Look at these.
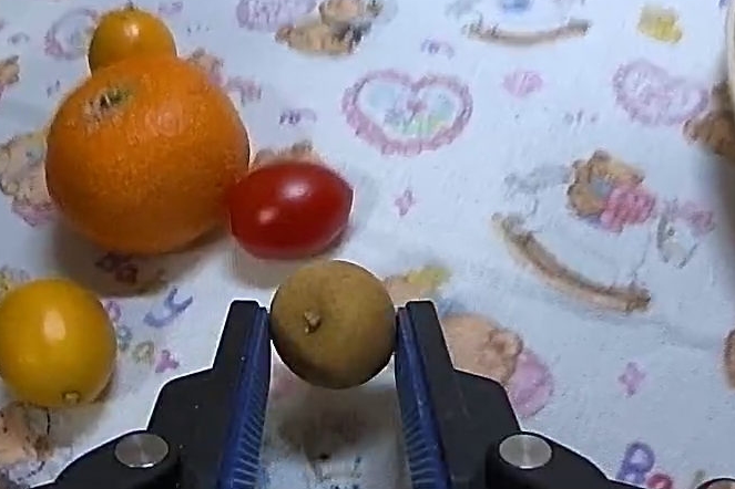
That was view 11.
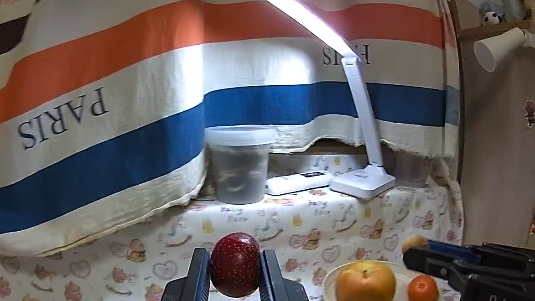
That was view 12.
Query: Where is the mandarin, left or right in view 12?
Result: Right.
